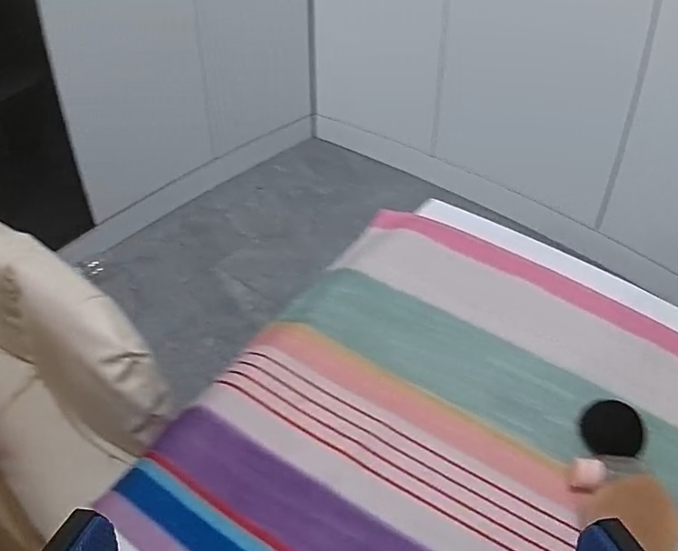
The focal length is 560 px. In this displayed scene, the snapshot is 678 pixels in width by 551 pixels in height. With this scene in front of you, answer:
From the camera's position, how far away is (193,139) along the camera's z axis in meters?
1.38

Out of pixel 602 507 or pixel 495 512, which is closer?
pixel 602 507

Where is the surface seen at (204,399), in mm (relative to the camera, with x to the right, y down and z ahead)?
(-103, 92, 408)

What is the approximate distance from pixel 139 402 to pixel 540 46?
1087 millimetres

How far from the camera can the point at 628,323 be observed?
1.536ft

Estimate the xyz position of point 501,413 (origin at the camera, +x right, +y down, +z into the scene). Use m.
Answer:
(0.121, 0.100, 0.395)

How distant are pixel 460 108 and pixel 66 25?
0.92m

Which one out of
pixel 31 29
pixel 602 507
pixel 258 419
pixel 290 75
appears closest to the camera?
pixel 602 507

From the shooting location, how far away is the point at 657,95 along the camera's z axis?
3.146ft

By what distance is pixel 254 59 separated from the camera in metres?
1.40

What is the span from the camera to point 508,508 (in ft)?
1.10

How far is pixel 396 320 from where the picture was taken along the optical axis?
1.539ft

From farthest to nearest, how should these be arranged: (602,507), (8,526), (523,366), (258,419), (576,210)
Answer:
(576,210)
(523,366)
(258,419)
(602,507)
(8,526)

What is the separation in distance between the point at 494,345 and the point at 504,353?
0.035 feet

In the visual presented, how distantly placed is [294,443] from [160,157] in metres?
1.11

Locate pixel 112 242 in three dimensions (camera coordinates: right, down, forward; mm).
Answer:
(-560, -95, 1314)

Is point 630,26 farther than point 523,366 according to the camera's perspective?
Yes

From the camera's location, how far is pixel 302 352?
0.44 m

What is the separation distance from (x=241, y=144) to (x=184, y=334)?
64.1 centimetres

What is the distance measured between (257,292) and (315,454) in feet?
2.74

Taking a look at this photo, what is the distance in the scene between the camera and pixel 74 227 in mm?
1206

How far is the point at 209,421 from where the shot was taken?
0.39 m

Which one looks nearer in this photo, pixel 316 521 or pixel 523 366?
pixel 316 521
